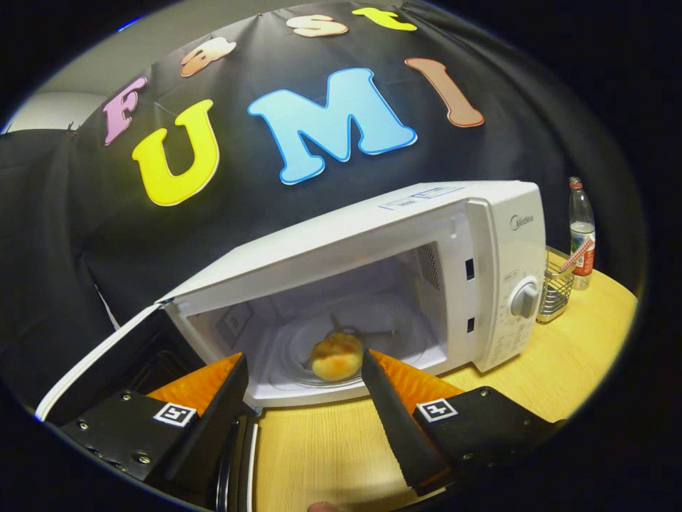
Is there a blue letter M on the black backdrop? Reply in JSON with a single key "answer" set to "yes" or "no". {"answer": "yes"}
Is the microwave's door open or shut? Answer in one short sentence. The microwave's door is open.
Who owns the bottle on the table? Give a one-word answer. Unknown
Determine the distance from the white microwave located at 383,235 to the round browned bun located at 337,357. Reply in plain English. About 0.18 m, straight-line.
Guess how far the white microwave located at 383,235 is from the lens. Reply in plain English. Roughly 0.16 m from the viewpoint.
